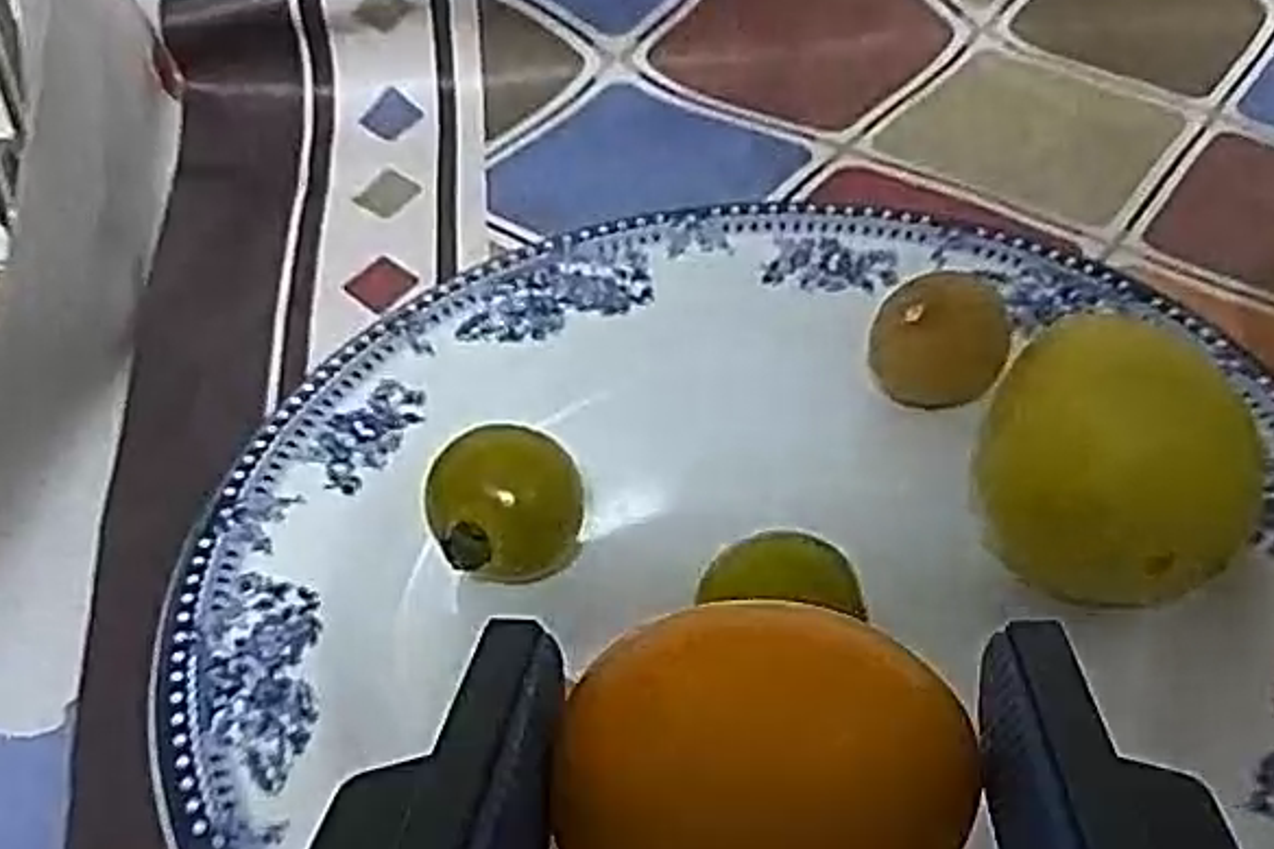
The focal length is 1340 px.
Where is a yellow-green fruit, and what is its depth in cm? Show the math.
Position in the image: (1118, 472)
Endpoints: (1095, 603), (1147, 322)
Apparent size = √((1147 - 1095)² + (603 - 322)²) = 286 px
Real size ≈ 4.8 cm
Distance = focal length × real size / apparent size = 1340 × 4.8 / 286 = 22.5 cm
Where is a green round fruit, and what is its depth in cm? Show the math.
Position in the image: (500, 492)
Endpoints: (424, 503), (583, 503)
Apparent size = 583 - 424 = 159 px
Real size ≈ 2.8 cm
Distance = focal length × real size / apparent size = 1340 × 2.8 / 159 = 23.6 cm
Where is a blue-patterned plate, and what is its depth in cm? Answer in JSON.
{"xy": [694, 363], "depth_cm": 27.8}
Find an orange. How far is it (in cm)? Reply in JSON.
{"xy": [766, 778], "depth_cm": 10.2}
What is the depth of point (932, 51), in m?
0.391
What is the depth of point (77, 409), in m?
0.263
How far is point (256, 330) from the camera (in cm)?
29.4
